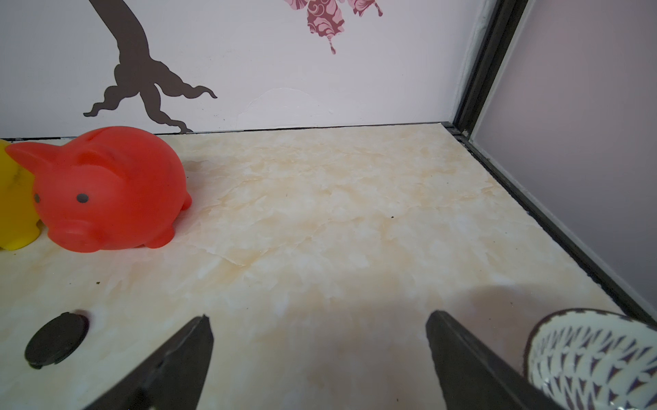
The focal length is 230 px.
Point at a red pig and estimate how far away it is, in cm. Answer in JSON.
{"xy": [106, 192], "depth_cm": 18.9}
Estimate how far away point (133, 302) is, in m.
0.205
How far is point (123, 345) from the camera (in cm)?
18.0
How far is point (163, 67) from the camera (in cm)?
41.4
